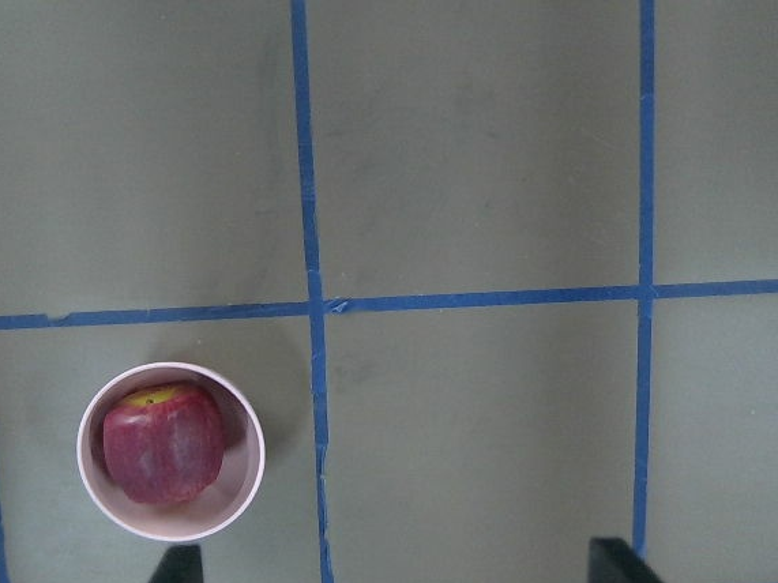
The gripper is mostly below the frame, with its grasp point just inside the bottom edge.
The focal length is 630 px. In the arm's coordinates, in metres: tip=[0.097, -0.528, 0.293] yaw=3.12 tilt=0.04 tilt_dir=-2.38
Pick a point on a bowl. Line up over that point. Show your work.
Bowl: pixel (198, 518)
Going straight down, the gripper lands at: (353, 379)
Offset right in the image: about -0.107 m
Offset up in the image: about -0.085 m
Image right, in the arm's axes = (cos(yaw), sin(yaw)) = (cos(3.12), sin(3.12)) = (-1.000, 0.022)
Image up, in the arm's axes = (-sin(yaw), cos(yaw)) = (-0.022, -1.000)
Move = offset right * image right + offset up * image up = -0.107 * (-1.000, 0.022) + (-0.085) * (-0.022, -1.000) = (0.109, 0.083) m
Goal = tip + move = (0.097, -0.528) + (0.109, 0.083) = (0.206, -0.445) m
Length of the move = sqrt(0.109^2 + 0.083^2) = 0.137 m
Lined up before moving (within 0.02 m)? 0.137 >= 0.02, so no
